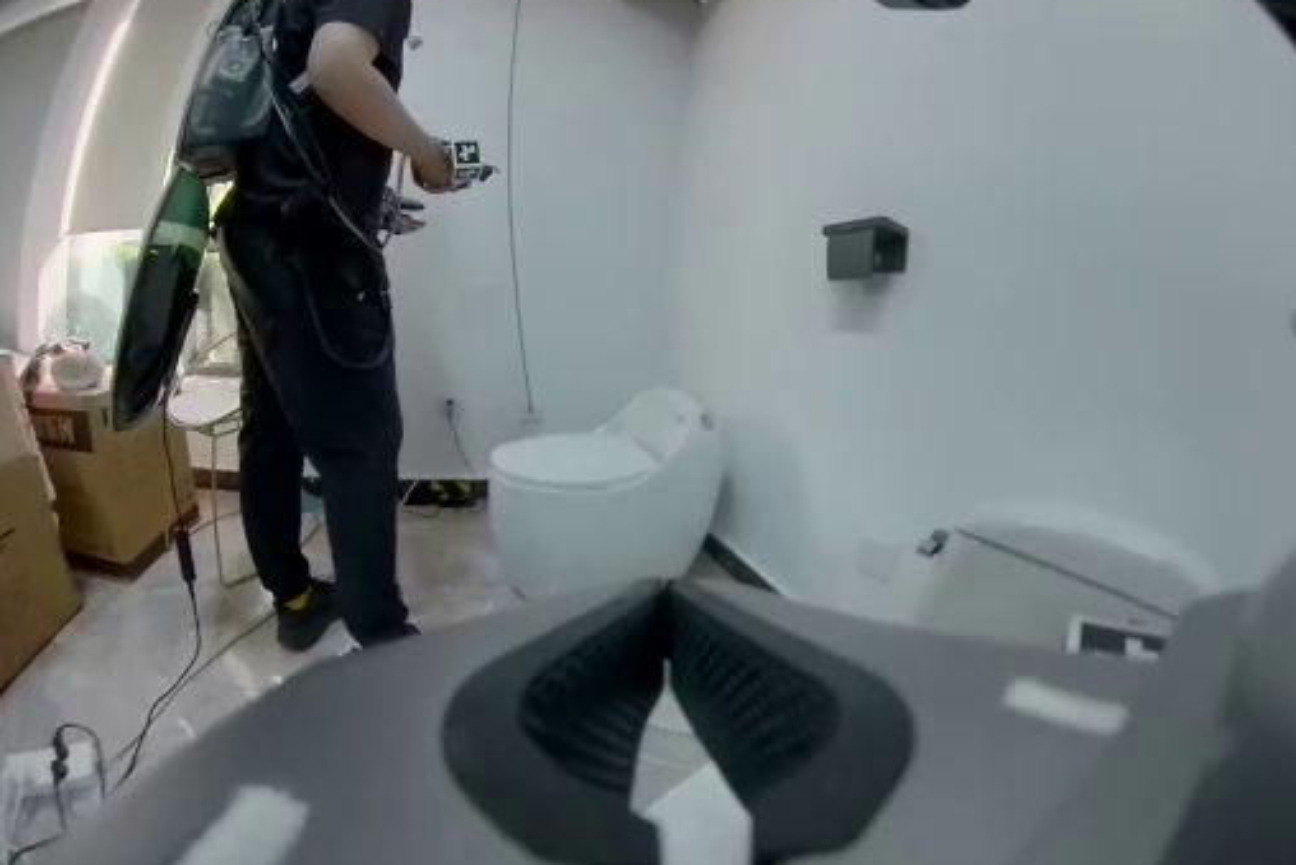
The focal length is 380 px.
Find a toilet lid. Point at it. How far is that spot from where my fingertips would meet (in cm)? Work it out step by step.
Where the fingertips would meet: at (679, 565), depth ≈ 11.0 cm
Toilet lid: at (600, 460), depth ≈ 102.8 cm
Ahead = object depth - fingertip depth = 102.8 - 11.0 = 91.8 cm
Right of the fingertips ≈ -15.1 cm
Down from the fingertips ≈ 14.3 cm
Total distance = sqrt(ahead^2 + right^2 + down^2) = sqrt(91.8^2 + (-15.1)^2 + 14.3^2) = 94.1 cm
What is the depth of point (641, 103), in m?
1.59
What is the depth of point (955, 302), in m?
0.68
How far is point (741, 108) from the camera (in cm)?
130.4
